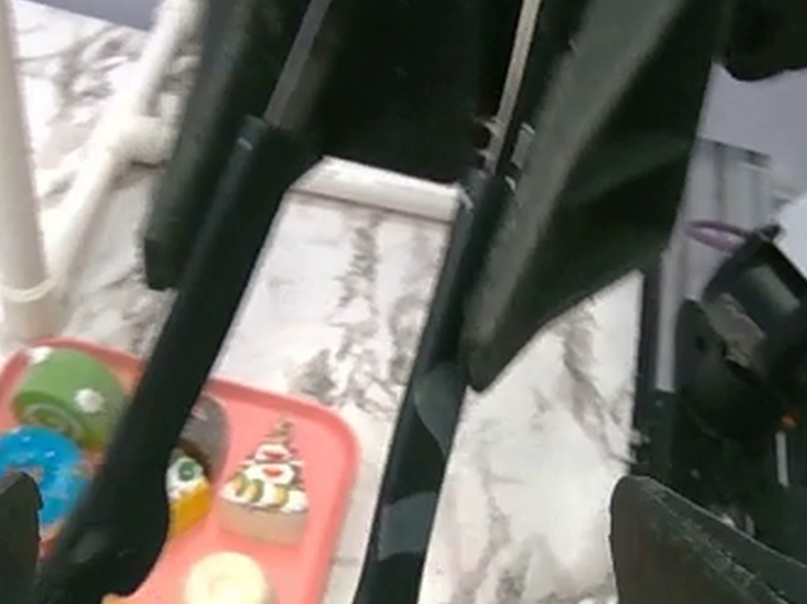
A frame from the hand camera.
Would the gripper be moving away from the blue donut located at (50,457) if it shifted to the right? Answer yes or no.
Yes
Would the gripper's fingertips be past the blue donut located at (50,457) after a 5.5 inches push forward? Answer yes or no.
No
